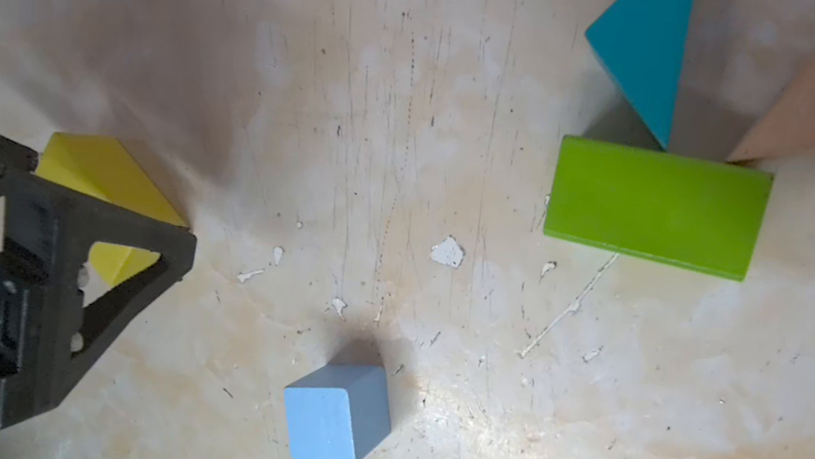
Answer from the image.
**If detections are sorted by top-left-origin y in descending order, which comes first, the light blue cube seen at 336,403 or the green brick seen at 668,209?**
The light blue cube.

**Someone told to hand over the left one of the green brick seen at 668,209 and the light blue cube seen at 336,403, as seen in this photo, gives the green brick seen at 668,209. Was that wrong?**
Yes.

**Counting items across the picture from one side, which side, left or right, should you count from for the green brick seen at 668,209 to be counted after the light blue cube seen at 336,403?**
Left.

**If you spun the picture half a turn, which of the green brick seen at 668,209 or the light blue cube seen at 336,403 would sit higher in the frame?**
The light blue cube.

